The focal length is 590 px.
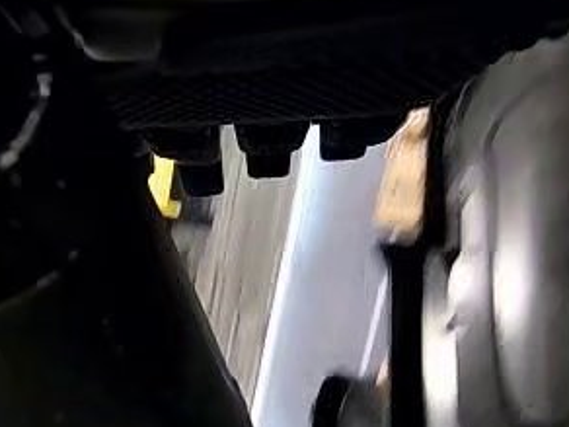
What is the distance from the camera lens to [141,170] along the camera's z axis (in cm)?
6.7

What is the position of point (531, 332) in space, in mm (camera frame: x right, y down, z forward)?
(112, 55, 283)

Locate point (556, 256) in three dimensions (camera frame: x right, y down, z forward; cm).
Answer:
(12.0, 2.1, 28.4)

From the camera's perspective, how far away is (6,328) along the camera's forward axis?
0.185ft

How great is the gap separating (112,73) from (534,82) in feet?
0.923

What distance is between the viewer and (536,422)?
0.893 feet

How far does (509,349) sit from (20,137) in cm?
27.6

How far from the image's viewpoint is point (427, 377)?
33.0 centimetres

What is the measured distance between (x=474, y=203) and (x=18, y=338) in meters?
0.290

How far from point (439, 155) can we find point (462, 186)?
0.029 metres

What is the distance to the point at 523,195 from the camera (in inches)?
11.84

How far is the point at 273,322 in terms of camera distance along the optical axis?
474mm

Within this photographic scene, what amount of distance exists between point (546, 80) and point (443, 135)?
57mm

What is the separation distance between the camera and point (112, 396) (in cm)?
6.2

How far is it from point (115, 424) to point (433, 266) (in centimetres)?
29.6

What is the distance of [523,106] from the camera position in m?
0.312

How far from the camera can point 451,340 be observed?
12.54 inches

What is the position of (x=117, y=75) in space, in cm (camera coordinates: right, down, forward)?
(-1.9, -1.5, 6.9)
